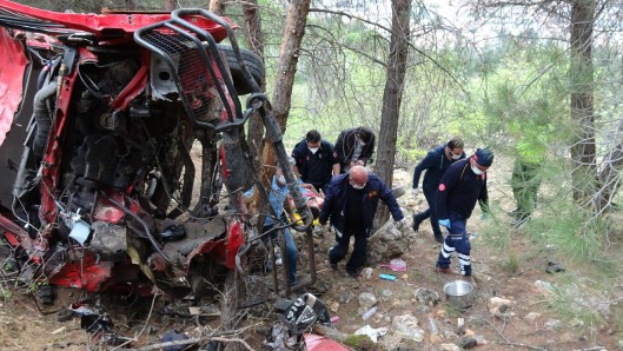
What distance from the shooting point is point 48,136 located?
13.0 feet

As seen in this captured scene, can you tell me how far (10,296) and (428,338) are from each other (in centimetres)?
355

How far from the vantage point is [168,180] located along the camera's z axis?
183 inches

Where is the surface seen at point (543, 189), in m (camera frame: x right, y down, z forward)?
(1.71, 0.10, 3.55)

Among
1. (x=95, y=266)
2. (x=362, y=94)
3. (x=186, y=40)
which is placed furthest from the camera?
(x=362, y=94)

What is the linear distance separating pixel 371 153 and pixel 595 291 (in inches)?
148

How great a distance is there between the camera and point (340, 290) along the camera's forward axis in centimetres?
519

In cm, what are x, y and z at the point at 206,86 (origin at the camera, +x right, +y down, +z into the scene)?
(-69, -58, 325)

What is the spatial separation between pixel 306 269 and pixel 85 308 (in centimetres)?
231

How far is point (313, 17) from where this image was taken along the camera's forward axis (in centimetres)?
623

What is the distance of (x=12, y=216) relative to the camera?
4591 millimetres

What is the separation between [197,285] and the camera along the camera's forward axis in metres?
3.96

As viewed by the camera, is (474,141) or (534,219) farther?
(474,141)

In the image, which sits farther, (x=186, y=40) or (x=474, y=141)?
(x=474, y=141)

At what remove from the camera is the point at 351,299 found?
4998 millimetres

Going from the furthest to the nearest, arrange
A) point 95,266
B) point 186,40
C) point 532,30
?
point 532,30 → point 95,266 → point 186,40

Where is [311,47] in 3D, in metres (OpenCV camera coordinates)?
(0.00, -1.53, 5.90)

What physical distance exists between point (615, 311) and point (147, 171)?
3826 mm

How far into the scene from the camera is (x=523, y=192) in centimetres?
395

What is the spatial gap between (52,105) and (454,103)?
14.7 ft

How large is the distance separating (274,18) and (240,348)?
427cm

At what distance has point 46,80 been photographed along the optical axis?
408 centimetres
